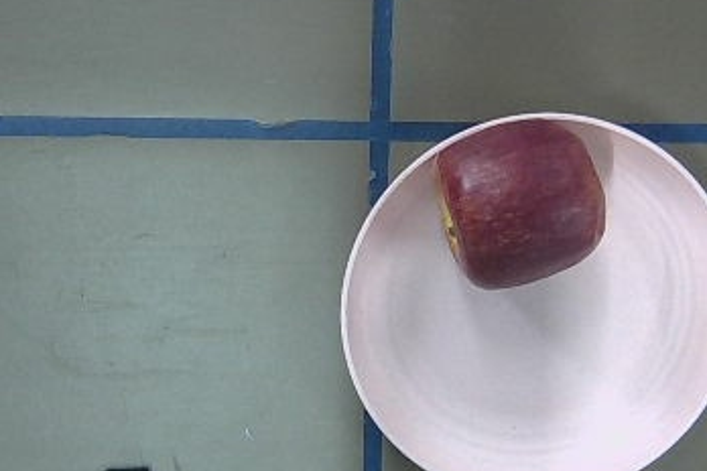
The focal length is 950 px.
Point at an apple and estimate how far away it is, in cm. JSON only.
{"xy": [523, 199], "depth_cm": 40.2}
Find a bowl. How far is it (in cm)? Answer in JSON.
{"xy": [537, 392], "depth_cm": 50.1}
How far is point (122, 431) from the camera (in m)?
0.51
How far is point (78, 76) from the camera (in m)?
0.47
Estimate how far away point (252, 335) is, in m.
0.50
